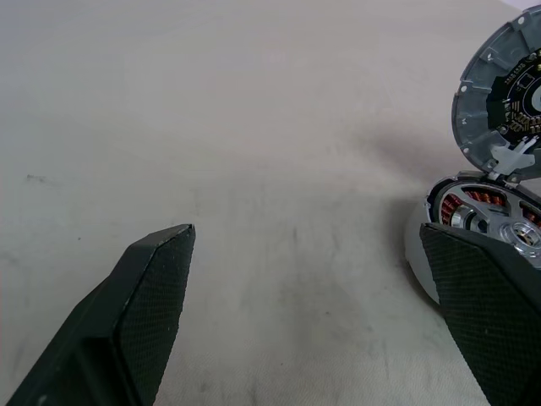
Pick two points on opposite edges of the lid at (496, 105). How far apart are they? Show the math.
True size: about 7.3 cm
Edges: (496, 31), (496, 178)
Size in pixels = 178 - 31 = 147 px
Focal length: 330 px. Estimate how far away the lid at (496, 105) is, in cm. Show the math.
Distance from the camera = focal length * true size / size in pixels = 330 * 7.3 / 147 = 16.4 cm
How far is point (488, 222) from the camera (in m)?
0.159
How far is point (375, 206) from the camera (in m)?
0.197
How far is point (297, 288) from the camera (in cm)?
15.3
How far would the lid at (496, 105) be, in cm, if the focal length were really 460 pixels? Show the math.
Distance from the camera = focal length * true size / size in pixels = 460 * 7.3 / 147 = 22.8 cm
